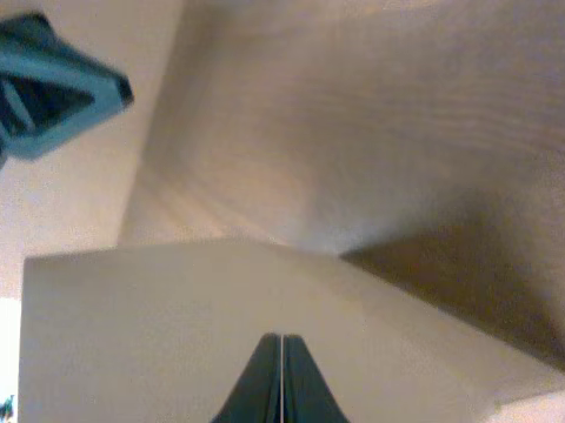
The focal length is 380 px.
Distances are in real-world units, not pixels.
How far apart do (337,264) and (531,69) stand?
0.626 feet

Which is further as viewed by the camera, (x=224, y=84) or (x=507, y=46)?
(x=224, y=84)

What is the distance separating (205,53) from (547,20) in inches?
22.70

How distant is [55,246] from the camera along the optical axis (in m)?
0.975

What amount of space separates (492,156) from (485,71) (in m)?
0.062

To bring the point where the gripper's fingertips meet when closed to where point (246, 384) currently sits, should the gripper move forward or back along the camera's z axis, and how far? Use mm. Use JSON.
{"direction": "back", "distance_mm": 28}

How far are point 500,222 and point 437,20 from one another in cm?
16.9

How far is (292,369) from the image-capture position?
73 mm

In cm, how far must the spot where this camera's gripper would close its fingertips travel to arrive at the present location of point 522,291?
18.4

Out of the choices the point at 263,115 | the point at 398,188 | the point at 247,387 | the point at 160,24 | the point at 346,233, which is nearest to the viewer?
the point at 247,387

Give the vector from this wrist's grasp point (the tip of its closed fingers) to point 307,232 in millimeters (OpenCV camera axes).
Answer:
(25, -14, 281)

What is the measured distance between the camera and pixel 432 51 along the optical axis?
0.966ft

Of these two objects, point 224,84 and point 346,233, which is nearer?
point 346,233

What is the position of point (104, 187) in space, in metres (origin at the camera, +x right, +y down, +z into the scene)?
(-0.455, -0.062, 0.974)

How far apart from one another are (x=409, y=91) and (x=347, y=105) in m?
0.068

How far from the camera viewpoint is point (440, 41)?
0.290 m

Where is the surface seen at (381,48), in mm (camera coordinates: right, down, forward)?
(89, -145, 338)

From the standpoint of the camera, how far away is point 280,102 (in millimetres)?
457

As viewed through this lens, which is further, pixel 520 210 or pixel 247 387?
pixel 520 210

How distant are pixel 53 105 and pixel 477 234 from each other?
0.269 metres

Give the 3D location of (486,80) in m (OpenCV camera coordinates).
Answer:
(0.138, -0.089, 0.255)

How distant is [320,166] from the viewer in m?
0.378

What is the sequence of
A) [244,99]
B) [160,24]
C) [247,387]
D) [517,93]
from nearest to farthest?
[247,387] < [517,93] < [244,99] < [160,24]

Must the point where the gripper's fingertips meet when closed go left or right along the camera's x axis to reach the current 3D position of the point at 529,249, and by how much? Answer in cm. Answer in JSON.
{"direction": "right", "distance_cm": 14.2}

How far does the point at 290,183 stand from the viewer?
1.356 feet

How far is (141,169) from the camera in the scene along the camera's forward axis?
0.897 m

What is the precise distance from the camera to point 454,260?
0.253 meters
